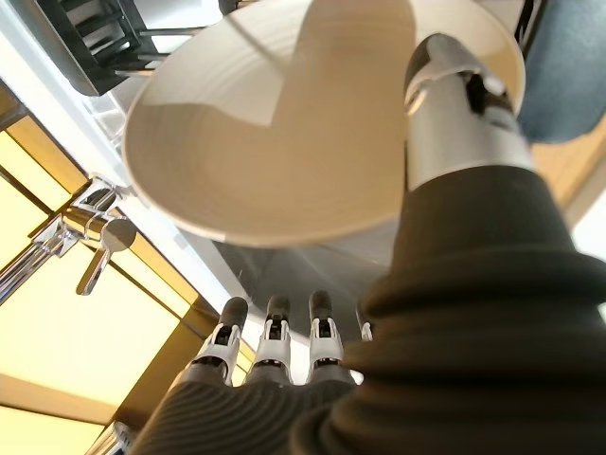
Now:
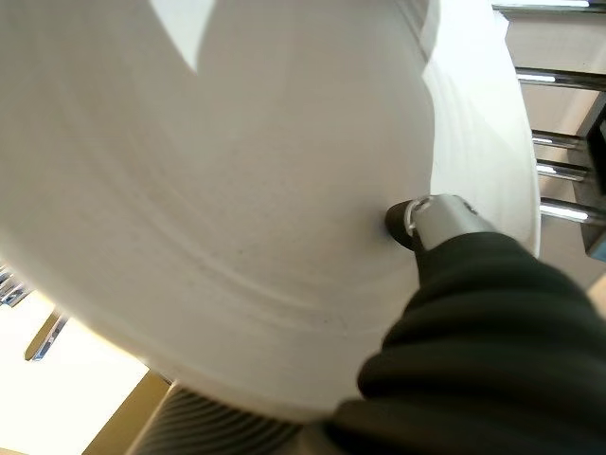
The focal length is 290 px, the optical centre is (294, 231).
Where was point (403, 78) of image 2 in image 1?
[353, 24]
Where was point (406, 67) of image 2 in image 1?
[354, 16]
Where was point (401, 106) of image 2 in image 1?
[352, 47]
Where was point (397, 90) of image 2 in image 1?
[348, 35]
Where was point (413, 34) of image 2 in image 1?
out of view
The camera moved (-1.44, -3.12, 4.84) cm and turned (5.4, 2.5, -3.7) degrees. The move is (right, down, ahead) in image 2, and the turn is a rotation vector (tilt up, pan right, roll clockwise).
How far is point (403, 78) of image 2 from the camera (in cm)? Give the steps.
Same point in image 1: (353, 24)
Lens distortion: small
With the camera's turn undone = (353, 24) rotated by (-5.4, -2.5, 3.7) degrees = (348, 68)
Shift in x = 348 - 403 = -55 px
Pixels from centre = 348 - 294 = 54 px
Depth = (focal length × move right - pixels from centre × move ahead) / shift = (290 × (-1.44) - 54 × 4.84) / (-55) = (-417.6 - 261.36) / (-55) = -678.96 / (-55) = 12.3 cm
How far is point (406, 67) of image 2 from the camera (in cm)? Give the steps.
Same point in image 1: (354, 16)
Lens distortion: small
With the camera's turn undone = (354, 16) rotated by (-5.4, -2.5, 3.7) degrees = (350, 61)
Shift in x = 350 - 406 = -56 px
Pixels from centre = 350 - 294 = 56 px
Depth = (focal length × move right - pixels from centre × move ahead) / shift = (290 × (-1.44) - 56 × 4.84) / (-56) = (-417.6 - 271.04) / (-56) = -688.64 / (-56) = 12.3 cm
